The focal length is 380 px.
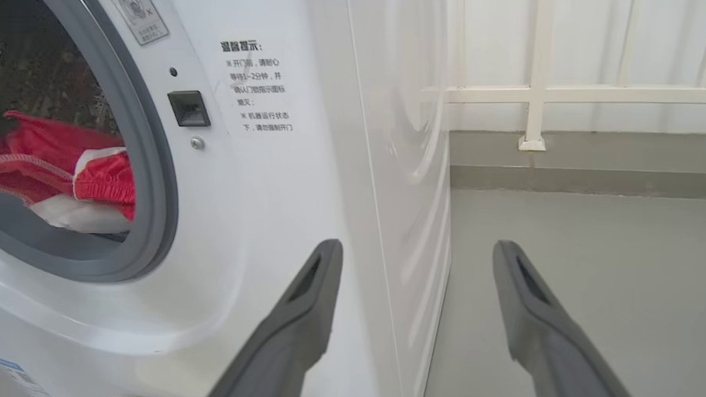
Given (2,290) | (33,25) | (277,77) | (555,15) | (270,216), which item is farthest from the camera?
(555,15)

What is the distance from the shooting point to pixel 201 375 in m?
0.41

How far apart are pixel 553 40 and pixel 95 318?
3.798ft

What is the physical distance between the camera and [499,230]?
2.935ft

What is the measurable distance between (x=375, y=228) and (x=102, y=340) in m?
0.36

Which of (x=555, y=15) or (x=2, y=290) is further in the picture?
(x=555, y=15)

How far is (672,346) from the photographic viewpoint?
0.54 m

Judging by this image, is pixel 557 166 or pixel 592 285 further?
pixel 557 166

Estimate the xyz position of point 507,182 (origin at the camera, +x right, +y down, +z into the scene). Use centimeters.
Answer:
(44.2, -4.4, 105.8)

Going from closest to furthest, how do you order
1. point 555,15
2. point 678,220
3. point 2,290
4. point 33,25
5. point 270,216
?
point 270,216 < point 2,290 < point 33,25 < point 678,220 < point 555,15

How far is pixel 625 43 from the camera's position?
950mm

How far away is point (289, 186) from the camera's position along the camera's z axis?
24.1 cm

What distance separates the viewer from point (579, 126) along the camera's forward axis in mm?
1142

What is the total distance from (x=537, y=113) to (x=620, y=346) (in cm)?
71.7

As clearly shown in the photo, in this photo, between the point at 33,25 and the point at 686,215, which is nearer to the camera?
the point at 33,25

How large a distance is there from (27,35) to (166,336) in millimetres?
513

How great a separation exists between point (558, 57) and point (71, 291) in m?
1.17

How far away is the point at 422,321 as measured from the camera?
504 mm

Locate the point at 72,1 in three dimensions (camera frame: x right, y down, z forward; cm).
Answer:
(-16.9, -12.0, 26.1)

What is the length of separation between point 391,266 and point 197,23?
9.04 inches

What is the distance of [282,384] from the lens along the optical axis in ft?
0.23

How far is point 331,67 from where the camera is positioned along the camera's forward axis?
8.57 inches

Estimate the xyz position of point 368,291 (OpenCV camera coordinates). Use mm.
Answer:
(13, 71, 290)
